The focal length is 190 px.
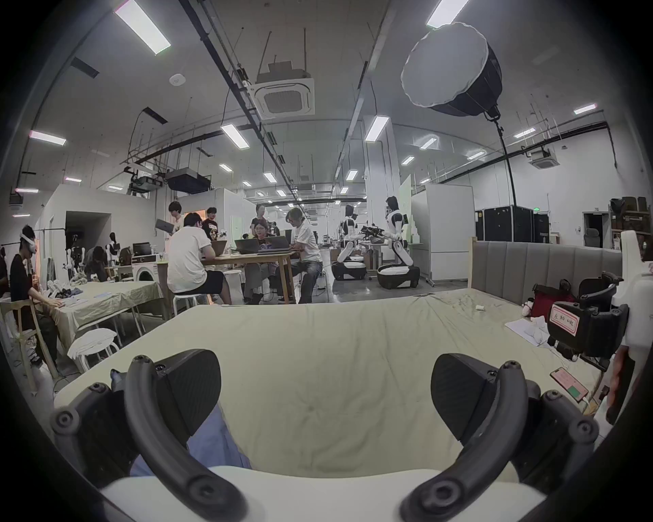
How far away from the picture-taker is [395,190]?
18.758 feet

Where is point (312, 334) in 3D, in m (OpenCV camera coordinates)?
(-0.062, 0.301, 0.756)

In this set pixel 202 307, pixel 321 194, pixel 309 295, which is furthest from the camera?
pixel 321 194

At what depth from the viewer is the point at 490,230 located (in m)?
3.314

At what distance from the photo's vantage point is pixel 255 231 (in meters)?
2.477

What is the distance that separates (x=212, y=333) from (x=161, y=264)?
5.834 feet

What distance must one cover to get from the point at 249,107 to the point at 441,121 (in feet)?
19.699

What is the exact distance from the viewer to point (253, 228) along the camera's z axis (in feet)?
8.273

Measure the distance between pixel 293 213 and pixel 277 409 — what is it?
2293 mm

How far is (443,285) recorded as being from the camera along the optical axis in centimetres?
284.6

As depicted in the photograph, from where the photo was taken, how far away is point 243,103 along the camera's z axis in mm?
2572

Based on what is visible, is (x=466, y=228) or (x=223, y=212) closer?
(x=466, y=228)

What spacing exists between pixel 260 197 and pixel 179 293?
718.0cm

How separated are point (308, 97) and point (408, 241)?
3.115 meters

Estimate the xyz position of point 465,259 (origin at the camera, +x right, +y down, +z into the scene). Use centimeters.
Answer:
(249.6, -4.6, 291.7)

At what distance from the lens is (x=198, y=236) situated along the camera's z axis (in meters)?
1.588

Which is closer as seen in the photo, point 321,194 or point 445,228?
point 445,228

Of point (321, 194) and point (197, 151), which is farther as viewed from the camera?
point (321, 194)

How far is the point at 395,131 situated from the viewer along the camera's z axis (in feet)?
18.538

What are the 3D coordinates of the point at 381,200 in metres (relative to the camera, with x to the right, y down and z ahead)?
(1.733, -1.951, 5.837)

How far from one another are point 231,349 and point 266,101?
347.1 centimetres

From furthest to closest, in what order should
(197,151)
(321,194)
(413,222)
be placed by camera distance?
(321,194), (197,151), (413,222)

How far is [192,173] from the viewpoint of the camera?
495.3 cm
